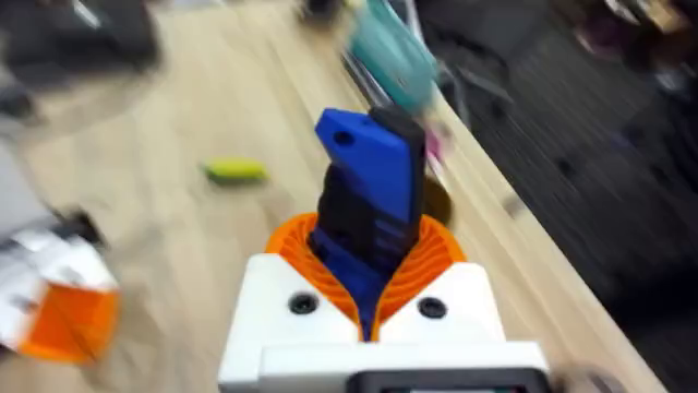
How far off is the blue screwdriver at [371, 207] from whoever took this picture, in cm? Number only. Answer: 16.2
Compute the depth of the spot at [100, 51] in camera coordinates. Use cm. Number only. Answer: 69.3
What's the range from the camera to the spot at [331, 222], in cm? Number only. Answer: 16.7
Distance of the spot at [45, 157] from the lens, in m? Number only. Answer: 0.599
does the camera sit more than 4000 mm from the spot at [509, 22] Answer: Nope
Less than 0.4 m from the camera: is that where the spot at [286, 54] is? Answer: Nope
